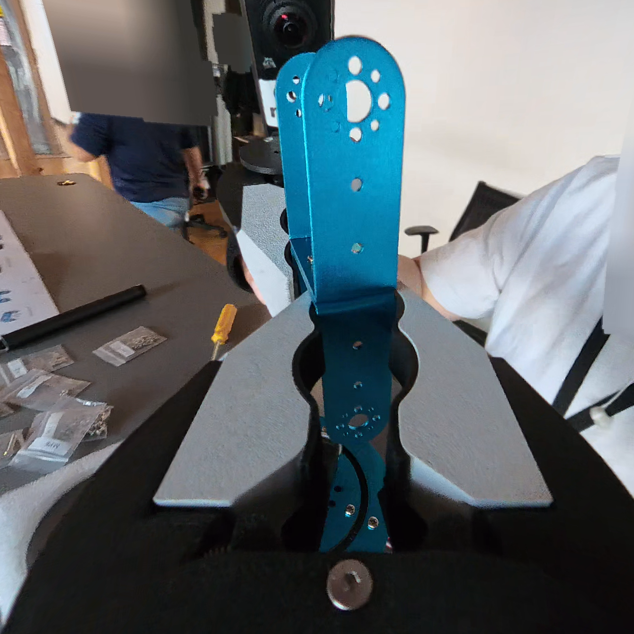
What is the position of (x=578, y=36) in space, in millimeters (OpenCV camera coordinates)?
(1229, -1311, 1647)

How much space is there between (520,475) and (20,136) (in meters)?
5.37

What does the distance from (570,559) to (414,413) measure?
35 millimetres

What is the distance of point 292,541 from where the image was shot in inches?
8.19

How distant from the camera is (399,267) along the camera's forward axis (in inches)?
17.90

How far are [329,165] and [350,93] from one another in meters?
2.41

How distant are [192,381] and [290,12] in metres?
0.19

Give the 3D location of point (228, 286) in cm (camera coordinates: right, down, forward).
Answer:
(-12.2, -4.5, 57.8)

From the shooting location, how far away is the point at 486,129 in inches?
81.63

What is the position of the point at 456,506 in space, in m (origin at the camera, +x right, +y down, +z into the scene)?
(0.024, 0.032, 0.062)

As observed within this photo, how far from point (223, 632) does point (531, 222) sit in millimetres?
408

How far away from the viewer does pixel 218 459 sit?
0.242 ft

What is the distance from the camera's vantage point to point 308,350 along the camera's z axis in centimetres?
10.2

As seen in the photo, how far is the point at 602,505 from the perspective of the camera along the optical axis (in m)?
0.06

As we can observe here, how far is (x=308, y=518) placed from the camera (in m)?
0.21

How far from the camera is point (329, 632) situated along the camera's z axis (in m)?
0.05

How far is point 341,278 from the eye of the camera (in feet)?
0.36
